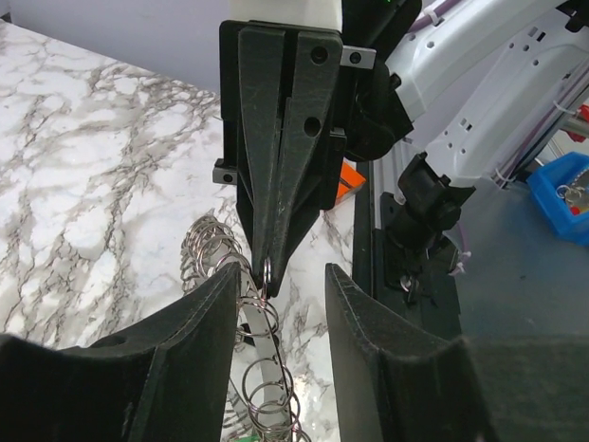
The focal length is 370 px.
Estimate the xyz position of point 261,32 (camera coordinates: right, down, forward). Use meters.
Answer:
(-0.015, -0.087, 0.171)

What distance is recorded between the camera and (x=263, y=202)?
0.566 ft

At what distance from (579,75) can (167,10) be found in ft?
2.392

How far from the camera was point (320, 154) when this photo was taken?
20.6 centimetres

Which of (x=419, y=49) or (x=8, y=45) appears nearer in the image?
(x=419, y=49)

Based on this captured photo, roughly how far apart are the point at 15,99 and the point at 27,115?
4.1cm

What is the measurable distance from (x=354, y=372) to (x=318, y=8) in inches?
6.77

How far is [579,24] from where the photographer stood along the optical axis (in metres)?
0.324

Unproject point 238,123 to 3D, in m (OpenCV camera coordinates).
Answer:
(-0.030, -0.052, 0.198)

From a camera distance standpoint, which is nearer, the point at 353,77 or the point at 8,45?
the point at 353,77

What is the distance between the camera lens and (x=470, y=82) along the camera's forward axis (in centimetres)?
67.6

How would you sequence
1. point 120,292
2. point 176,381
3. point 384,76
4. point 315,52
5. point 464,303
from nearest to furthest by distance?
1. point 176,381
2. point 315,52
3. point 384,76
4. point 120,292
5. point 464,303

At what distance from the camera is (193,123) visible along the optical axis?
63.4cm

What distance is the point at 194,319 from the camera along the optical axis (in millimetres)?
90

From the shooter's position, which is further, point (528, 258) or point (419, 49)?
point (528, 258)

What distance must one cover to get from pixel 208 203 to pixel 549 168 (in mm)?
692

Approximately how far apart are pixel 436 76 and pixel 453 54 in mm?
21

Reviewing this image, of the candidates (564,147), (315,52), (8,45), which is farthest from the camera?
(564,147)

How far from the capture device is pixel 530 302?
0.568m

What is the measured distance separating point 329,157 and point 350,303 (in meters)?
0.127

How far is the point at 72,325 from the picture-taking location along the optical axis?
0.362m

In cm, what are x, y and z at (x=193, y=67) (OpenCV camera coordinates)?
(-20.0, -30.3, 73.4)

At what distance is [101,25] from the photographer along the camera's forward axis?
0.708 metres
